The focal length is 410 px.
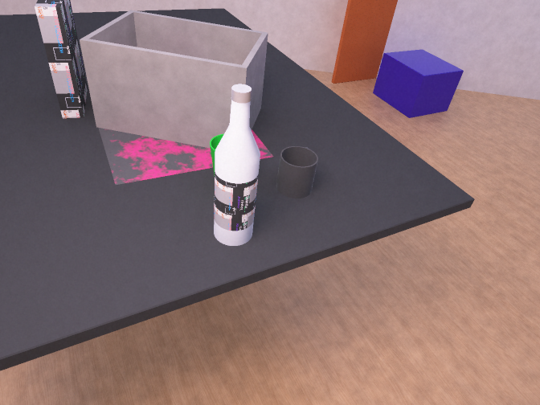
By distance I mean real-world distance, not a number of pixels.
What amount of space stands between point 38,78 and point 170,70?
56.7 cm

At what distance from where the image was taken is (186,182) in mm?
908

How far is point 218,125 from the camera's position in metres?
0.979

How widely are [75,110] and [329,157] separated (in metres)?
0.669

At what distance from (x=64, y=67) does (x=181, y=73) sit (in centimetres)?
30.6

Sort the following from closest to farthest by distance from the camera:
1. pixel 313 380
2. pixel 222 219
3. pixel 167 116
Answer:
pixel 222 219 → pixel 167 116 → pixel 313 380

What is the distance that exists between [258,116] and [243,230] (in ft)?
1.710

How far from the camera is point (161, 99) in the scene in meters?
0.962

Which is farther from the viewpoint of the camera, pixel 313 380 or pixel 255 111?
pixel 313 380

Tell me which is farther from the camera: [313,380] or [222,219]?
[313,380]

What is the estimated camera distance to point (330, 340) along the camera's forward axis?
151.5cm

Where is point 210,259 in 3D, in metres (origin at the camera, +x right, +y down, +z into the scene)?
(-0.108, 0.104, 0.743)

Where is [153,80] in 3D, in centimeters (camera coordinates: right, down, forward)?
(-26.9, -27.9, 93.5)

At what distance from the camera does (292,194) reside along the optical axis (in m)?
0.896

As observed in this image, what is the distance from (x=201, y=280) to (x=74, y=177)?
0.399 metres

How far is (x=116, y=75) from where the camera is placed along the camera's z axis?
0.944m

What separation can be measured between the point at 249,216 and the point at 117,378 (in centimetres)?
92.6

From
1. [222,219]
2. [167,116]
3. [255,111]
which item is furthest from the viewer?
[255,111]

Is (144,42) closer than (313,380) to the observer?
Yes

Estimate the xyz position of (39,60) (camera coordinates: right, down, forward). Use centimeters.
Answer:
(-74.1, -45.6, 131.5)

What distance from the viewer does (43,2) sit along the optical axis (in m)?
0.911

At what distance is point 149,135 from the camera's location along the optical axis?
1.032 m

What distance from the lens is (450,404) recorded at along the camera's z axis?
137.1 centimetres
